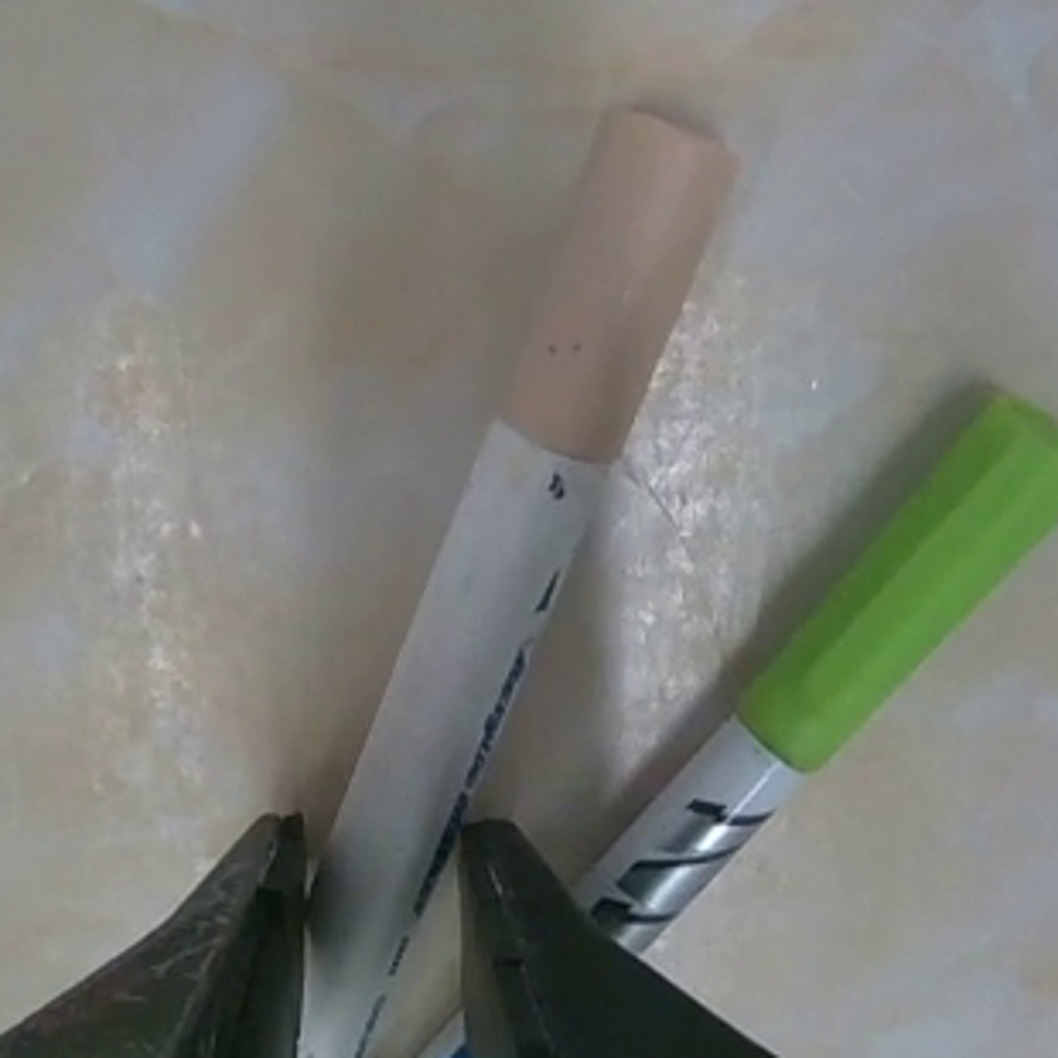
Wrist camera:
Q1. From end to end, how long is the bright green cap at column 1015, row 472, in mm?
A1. That's around 41 mm.

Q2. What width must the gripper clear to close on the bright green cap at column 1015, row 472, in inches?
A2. That'd be about 0.4 in.

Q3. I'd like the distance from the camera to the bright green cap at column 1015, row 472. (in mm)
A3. Maybe 125 mm.

